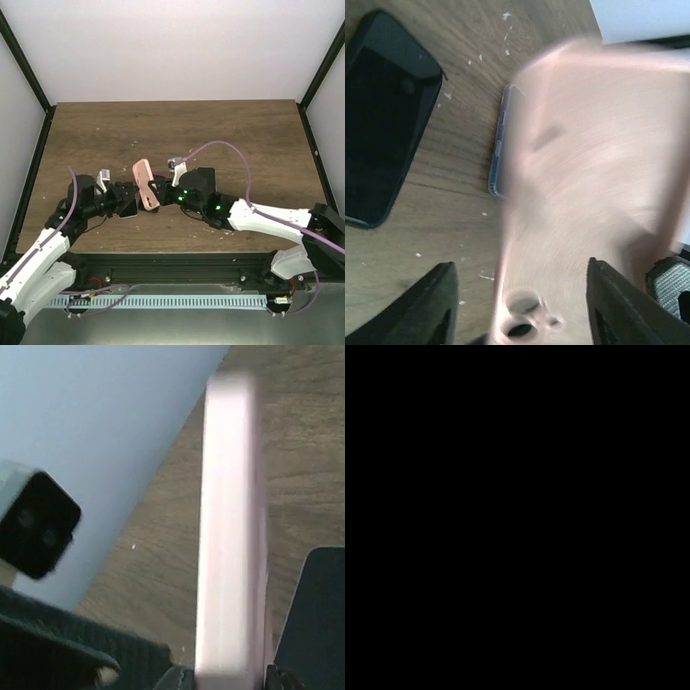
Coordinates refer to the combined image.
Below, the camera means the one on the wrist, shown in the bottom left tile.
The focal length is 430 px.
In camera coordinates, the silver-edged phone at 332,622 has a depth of 284 mm.
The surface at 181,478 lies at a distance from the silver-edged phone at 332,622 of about 314 mm.
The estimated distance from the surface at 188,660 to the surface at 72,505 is 217 mm.
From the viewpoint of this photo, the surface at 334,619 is 284 mm away.
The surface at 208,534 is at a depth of 96 mm.
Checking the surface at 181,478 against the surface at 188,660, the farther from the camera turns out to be the surface at 181,478.
